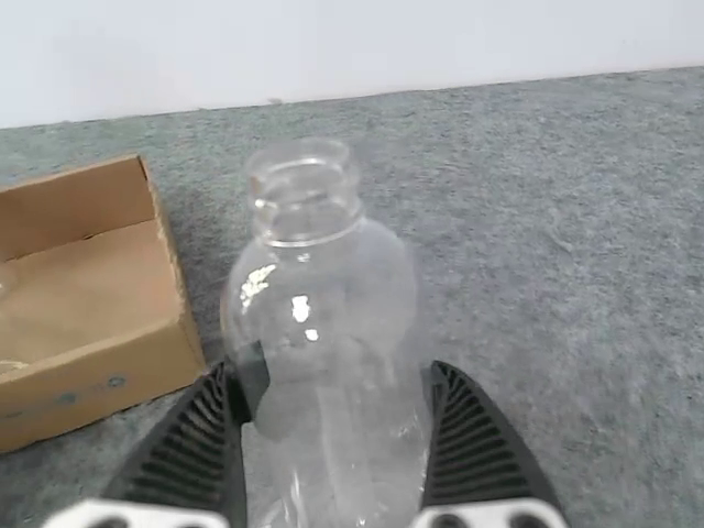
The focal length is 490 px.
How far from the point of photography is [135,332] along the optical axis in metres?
0.228

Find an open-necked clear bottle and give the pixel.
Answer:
(314, 274)

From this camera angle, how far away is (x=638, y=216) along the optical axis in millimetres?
347

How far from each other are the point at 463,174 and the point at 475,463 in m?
0.322

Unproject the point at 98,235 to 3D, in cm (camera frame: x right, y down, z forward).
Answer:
(-18.8, -2.1, 35.5)

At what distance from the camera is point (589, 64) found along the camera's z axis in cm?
48.4

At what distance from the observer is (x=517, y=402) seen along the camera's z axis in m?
0.255

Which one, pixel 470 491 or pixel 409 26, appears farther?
pixel 409 26

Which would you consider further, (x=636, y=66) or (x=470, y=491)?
(x=636, y=66)

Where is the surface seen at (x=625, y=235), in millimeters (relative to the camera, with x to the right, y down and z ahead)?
(177, -20, 335)

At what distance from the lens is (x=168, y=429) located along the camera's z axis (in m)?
0.095

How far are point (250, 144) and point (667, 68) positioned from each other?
1.352ft

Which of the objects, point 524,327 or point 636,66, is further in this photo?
point 636,66

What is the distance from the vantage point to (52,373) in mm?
219

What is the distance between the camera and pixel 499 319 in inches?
11.50

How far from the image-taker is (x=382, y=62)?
46.3cm

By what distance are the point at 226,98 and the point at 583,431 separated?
409 mm

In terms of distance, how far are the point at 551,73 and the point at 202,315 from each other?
40.0 cm
